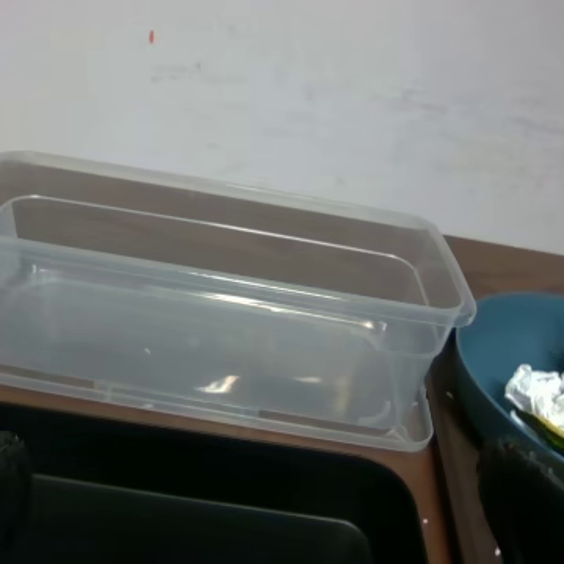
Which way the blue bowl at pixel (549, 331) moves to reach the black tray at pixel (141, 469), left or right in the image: left.
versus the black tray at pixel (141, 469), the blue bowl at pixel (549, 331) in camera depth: farther
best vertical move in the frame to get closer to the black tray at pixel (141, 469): down
